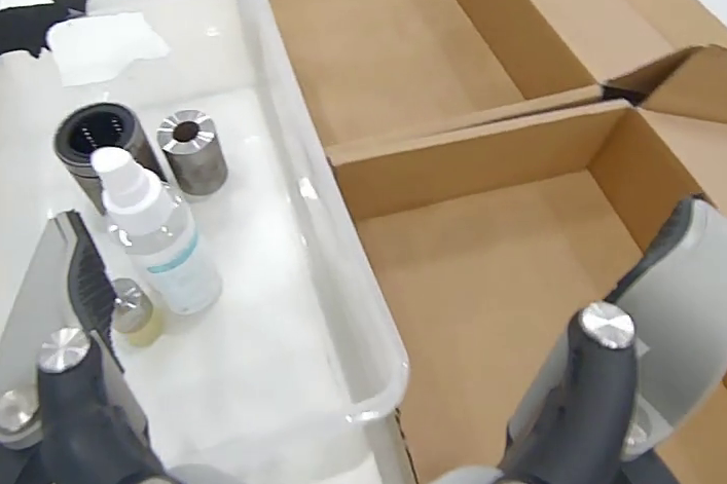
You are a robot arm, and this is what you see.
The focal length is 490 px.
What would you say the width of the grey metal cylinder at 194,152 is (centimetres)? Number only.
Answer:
3.6
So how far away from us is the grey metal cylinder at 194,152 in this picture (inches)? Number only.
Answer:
12.6
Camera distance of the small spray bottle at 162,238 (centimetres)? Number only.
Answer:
24.0
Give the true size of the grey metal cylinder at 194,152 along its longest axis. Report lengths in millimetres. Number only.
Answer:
62
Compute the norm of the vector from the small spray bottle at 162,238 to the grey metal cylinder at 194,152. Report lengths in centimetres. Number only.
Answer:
9.4
